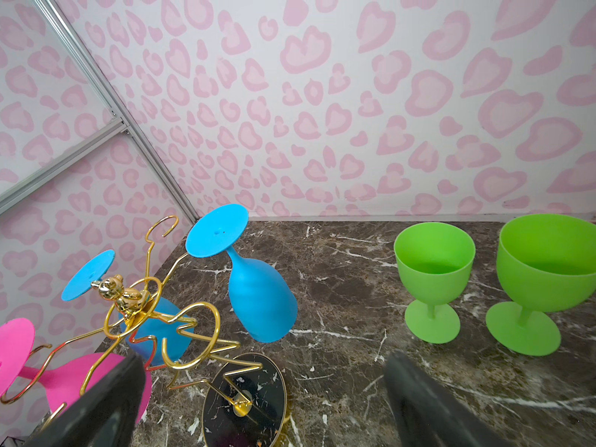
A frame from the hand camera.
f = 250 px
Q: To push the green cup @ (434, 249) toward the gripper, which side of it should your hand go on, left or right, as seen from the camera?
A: Right
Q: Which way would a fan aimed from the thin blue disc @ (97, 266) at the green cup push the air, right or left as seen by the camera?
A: Right
